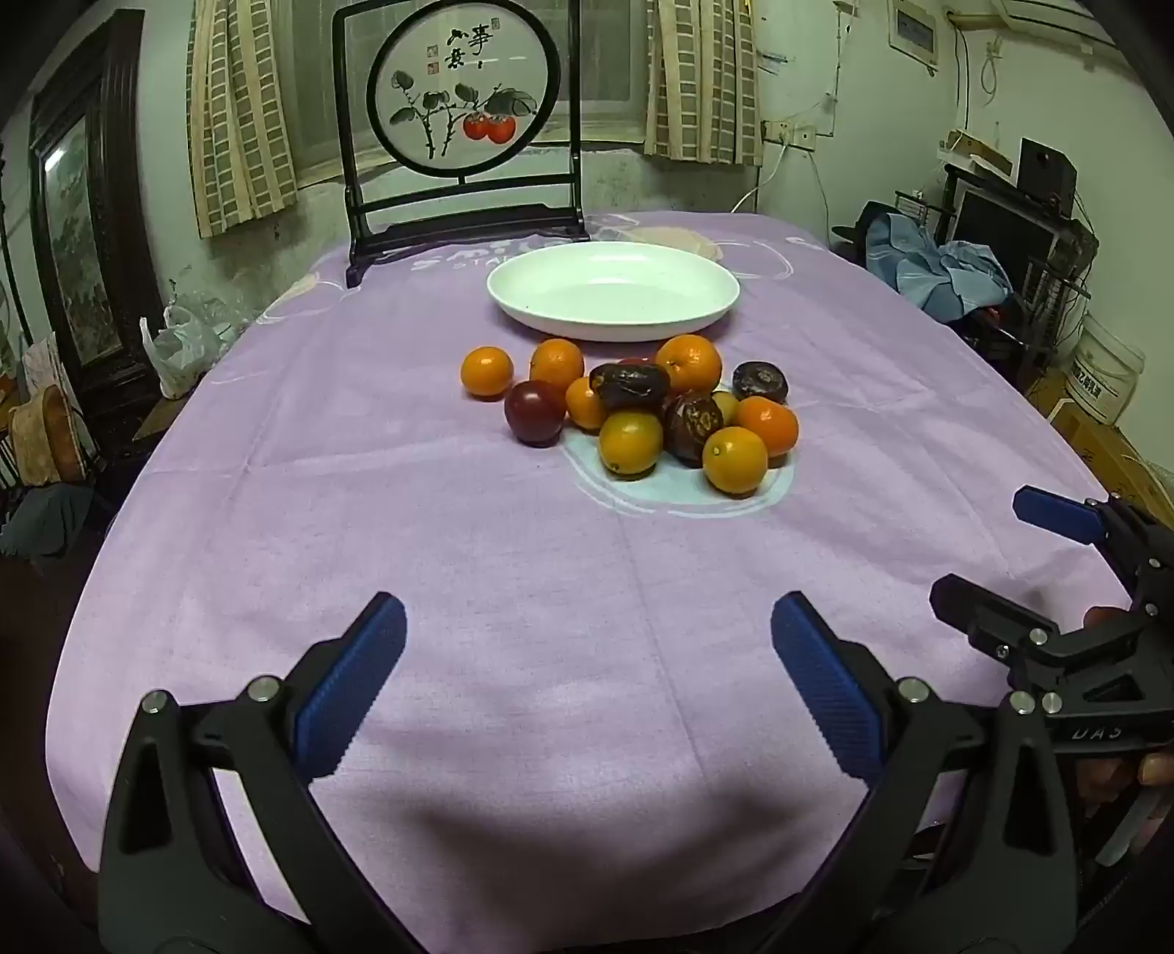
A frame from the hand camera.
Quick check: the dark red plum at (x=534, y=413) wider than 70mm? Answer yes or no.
no
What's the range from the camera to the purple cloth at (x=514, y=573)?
Around 22cm.
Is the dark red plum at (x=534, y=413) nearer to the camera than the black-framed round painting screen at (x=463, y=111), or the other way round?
The dark red plum sits closer.
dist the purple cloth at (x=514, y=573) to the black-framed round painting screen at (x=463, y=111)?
It comes to 63cm.
